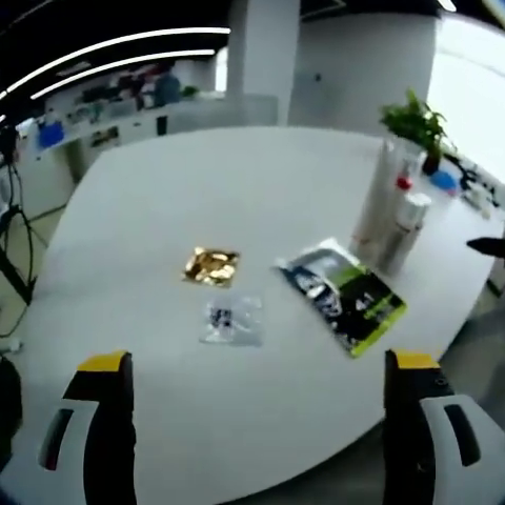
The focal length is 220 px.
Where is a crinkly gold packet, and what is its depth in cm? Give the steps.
Pixel: (211, 265)
Endpoints: (187, 261), (235, 271)
Span in the image = √((235 - 187)² + (271 - 261)²) = 49 px
Real span ≈ 6.7 cm
Depth = focal length · real span / span in the image = 220 · 6.7 / 49 = 30.1 cm
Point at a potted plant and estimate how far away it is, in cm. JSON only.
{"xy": [416, 124], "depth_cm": 64.5}
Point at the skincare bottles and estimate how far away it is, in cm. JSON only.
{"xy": [396, 216], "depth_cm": 24.6}
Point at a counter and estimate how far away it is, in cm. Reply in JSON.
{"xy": [240, 200], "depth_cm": 41.7}
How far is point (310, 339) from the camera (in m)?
0.219
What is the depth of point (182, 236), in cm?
33.5
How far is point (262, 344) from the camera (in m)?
0.215
